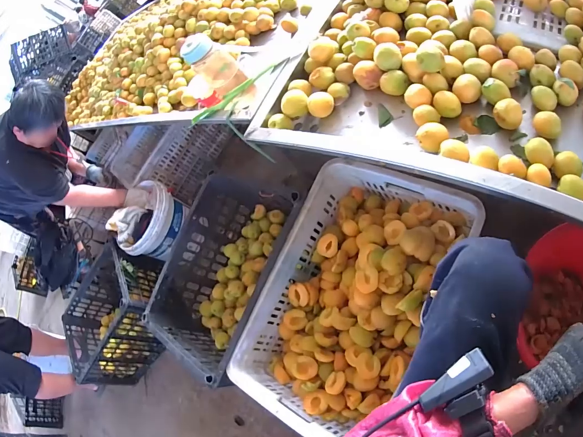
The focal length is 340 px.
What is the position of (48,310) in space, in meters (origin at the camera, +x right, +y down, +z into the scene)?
(-2.003, 0.658, 2.176)

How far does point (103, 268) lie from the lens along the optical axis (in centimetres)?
134.0

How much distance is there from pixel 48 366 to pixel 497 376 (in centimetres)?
193.6

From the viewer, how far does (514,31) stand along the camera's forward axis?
45.9 centimetres

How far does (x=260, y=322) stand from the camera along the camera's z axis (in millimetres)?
696

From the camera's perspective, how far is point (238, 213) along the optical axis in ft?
3.36

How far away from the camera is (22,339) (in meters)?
1.09

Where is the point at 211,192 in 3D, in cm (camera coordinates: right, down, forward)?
(-22.0, -7.7, 92.0)

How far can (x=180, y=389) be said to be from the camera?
1045 mm

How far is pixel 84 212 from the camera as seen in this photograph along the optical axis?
1635 millimetres

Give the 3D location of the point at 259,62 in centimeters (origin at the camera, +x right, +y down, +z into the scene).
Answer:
(-8.3, -41.1, 82.0)

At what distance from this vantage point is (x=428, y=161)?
0.43m

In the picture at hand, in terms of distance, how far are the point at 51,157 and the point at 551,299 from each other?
4.829ft

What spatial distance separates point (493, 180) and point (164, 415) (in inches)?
50.28

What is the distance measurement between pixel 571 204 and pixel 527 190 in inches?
2.47

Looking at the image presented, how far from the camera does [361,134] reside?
0.55 metres

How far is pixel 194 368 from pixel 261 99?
597mm
